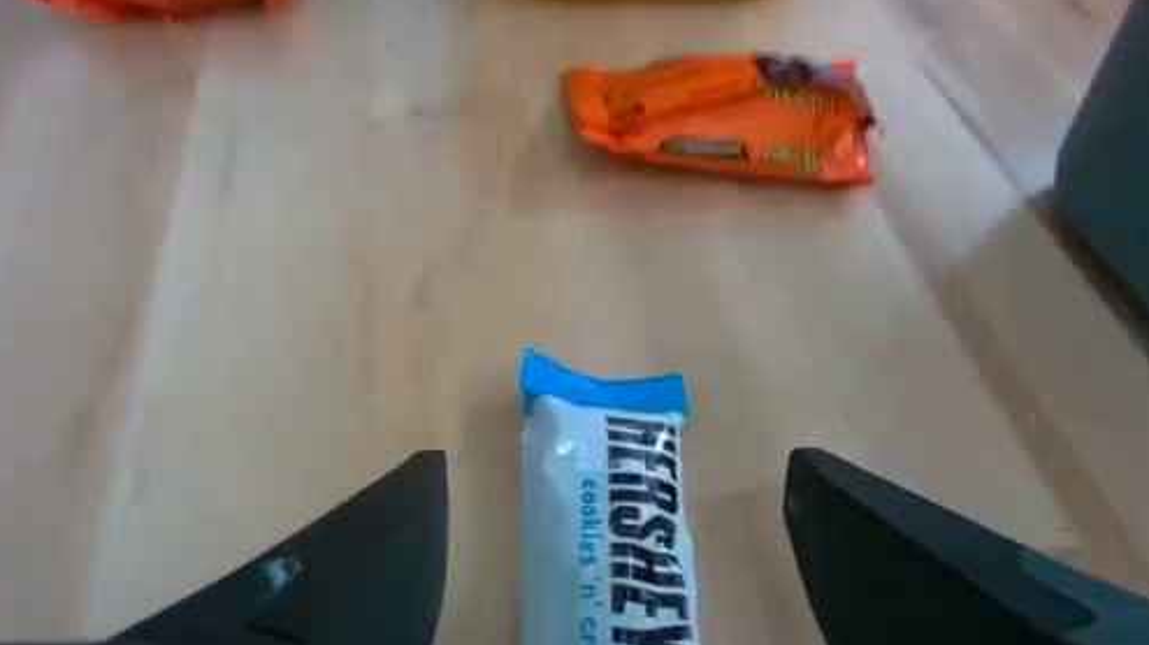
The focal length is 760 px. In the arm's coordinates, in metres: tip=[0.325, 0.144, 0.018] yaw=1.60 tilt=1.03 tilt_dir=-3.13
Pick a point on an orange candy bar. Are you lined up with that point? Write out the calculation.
Orange candy bar: at (760, 114)
Going straight down, the gripper lands at: (629, 546)
Offset right in the picture ≈ 0.038 m
Offset up in the picture ≈ 0.113 m
Picture right, in the arm's axes = (cos(yaw), sin(yaw)) = (cos(1.60), sin(1.60)) = (-0.029, 1.000)
Picture up, in the arm's axes = (-sin(yaw), cos(yaw)) = (-1.000, -0.029)
Move = offset right · picture right + offset up · picture up = 0.038 · (-0.029, 1.000) + 0.113 · (-1.000, -0.029) = (-0.114, 0.035) m
Goal = tip + move = (0.325, 0.144) + (-0.114, 0.035) = (0.211, 0.179) m
Length of the move = √((-0.114)² + 0.035²) = 0.119 m
Lined up (within 0.02 m)? 0.119 ≥ 0.02, so no
